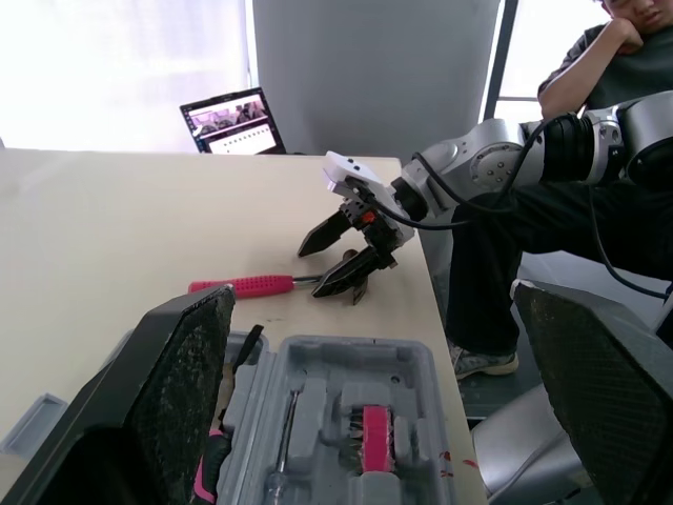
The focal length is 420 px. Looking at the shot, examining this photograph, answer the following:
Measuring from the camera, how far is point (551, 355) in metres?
0.09

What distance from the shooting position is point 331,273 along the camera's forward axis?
0.40 meters

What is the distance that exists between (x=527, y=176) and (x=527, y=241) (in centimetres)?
71.1

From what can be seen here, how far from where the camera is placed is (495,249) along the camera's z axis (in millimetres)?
1025

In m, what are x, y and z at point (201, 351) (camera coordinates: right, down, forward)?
(-0.027, 0.019, 0.080)

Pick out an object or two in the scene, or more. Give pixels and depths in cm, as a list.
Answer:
- laptop (226, 115): 104.3 cm
- person (599, 43): 93.0 cm

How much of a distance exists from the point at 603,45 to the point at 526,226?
17.18 inches

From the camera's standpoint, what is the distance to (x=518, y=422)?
407 millimetres

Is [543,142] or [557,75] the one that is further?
[557,75]

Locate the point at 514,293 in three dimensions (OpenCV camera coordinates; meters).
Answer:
(0.045, 0.010, 0.107)

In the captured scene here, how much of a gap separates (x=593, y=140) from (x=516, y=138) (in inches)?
2.46

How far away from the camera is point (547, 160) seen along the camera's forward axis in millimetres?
361

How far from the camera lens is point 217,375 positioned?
0.09m

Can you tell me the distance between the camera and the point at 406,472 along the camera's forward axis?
24.2cm

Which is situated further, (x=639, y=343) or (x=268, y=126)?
(x=268, y=126)

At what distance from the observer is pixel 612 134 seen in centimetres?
34.4

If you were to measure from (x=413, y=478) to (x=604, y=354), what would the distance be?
0.20 metres

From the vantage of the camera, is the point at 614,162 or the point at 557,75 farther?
the point at 557,75
